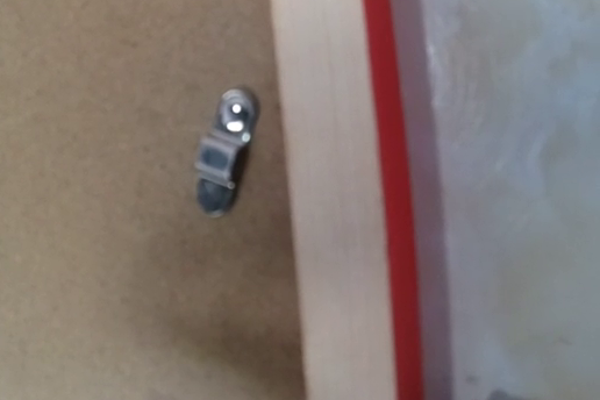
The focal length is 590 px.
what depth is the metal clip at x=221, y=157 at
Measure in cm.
Maybe 10.2cm.

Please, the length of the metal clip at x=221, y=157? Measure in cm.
2.3cm or so.

